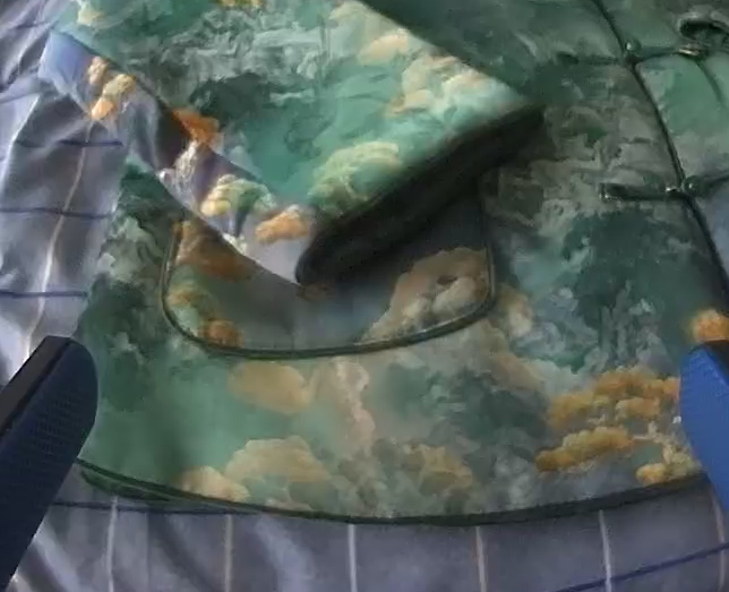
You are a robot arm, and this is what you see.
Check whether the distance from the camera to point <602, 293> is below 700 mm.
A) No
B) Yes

B

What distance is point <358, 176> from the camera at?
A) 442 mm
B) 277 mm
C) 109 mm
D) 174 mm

B

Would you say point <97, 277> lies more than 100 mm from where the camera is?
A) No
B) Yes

B

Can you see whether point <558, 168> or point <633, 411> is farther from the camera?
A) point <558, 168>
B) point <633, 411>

A

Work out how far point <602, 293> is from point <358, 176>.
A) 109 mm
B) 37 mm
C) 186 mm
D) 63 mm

A

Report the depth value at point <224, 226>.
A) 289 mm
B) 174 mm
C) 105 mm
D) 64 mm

A

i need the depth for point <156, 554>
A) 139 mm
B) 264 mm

B

